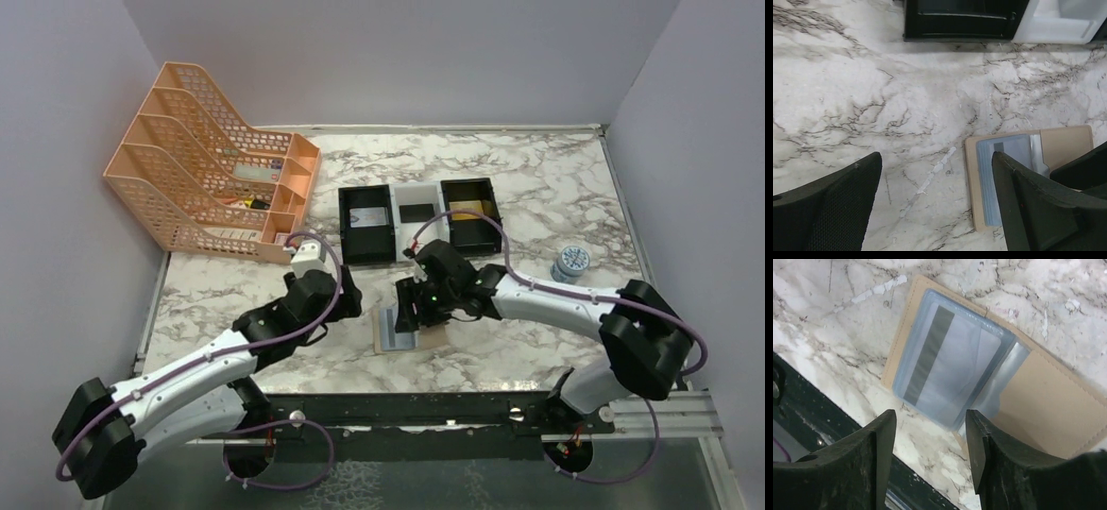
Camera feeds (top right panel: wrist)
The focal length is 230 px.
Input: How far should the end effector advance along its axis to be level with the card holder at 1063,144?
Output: 83 mm.
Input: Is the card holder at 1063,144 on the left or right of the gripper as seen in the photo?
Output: Right.
